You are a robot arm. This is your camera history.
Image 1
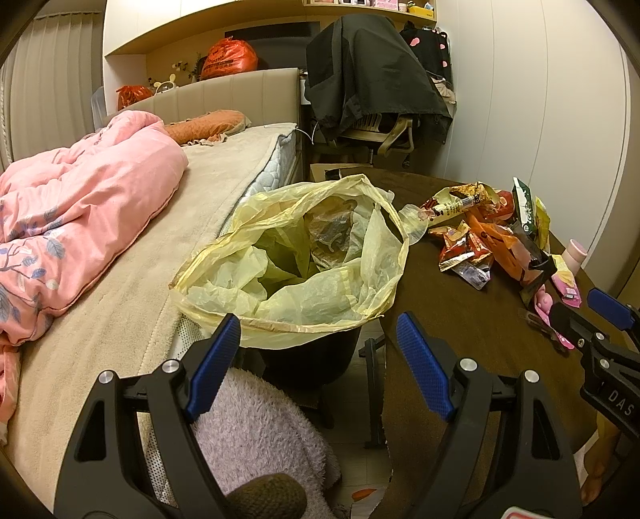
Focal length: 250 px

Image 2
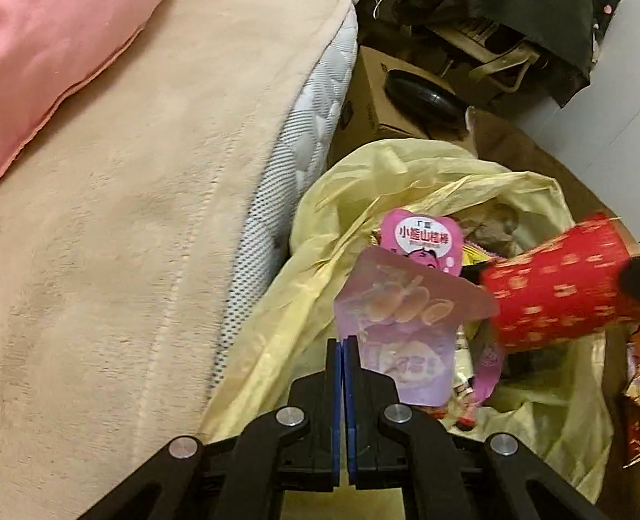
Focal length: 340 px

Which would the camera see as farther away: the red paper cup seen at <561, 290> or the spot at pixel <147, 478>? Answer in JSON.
{"value": "red paper cup seen at <561, 290>"}
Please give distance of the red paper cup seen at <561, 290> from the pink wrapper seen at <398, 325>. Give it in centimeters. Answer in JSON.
{"value_cm": 9}
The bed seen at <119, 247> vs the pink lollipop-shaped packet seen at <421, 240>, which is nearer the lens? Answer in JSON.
{"value": "bed"}
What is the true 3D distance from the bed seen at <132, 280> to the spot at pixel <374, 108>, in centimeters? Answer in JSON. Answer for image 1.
{"value_cm": 103}
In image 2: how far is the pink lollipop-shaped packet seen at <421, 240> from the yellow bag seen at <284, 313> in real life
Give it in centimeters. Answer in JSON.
{"value_cm": 8}
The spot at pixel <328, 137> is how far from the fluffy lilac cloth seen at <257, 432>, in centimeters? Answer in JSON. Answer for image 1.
{"value_cm": 123}
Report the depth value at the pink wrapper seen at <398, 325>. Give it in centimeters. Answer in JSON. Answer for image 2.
{"value_cm": 13}
